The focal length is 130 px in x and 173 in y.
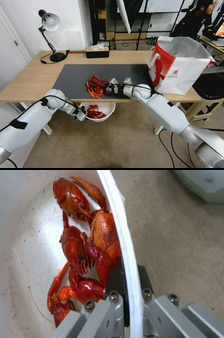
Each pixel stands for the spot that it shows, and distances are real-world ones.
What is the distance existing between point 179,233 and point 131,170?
379 millimetres

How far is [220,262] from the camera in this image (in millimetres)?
568

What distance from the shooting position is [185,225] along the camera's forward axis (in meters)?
0.62

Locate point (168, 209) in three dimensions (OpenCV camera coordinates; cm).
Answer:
(29.5, -17.5, 65.4)

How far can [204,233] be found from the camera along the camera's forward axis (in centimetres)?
59.4

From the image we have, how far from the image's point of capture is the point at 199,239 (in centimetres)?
60.2

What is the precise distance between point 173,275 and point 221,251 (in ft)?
0.73

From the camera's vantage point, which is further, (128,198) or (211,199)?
(128,198)

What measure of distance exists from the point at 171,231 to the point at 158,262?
0.454 ft

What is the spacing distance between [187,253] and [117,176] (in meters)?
0.51

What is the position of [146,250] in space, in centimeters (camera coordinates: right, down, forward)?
(19.3, -1.3, 69.5)

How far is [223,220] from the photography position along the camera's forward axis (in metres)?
0.57

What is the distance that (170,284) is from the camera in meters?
0.65

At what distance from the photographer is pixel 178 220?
637mm

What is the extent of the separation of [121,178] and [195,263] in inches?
20.87

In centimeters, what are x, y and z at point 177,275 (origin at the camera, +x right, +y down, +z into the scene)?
(33.3, 8.3, 63.7)

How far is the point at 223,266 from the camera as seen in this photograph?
562 mm

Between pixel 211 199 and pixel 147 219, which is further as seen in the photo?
pixel 147 219

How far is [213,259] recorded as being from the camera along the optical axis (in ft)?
1.90

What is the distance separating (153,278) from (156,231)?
0.19 meters
